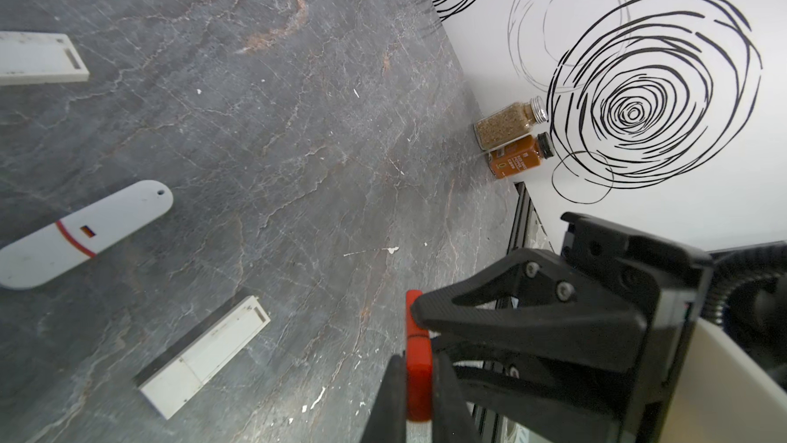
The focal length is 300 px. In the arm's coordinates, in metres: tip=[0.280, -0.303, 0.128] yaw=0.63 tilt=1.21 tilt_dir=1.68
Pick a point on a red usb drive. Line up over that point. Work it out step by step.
Red usb drive: at (417, 390)
Going straight down, the gripper lands at: (239, 366)
Gap right in the image ≈ -0.007 m, ignoring height (the point only appears right of the landing spot because of the viewpoint)
Gap up in the image ≈ -0.006 m
Image right, in the arm's axes = (cos(yaw), sin(yaw)) = (cos(0.63), sin(0.63)) = (0.808, 0.589)
Image up, in the arm's axes = (-sin(yaw), cos(yaw)) = (-0.589, 0.808)
Move = gap right × image right + gap up × image up = -0.007 × (0.808, 0.589) + (-0.006) × (-0.589, 0.808) = (-0.002, -0.009) m
Target = tip + move = (0.280, -0.303) + (-0.002, -0.009) = (0.278, -0.312) m
Length of the move = √((-0.002)² + (-0.009)²) = 0.009 m
Lined up to begin with (within 0.02 m)? 0.009 < 0.02, so yes
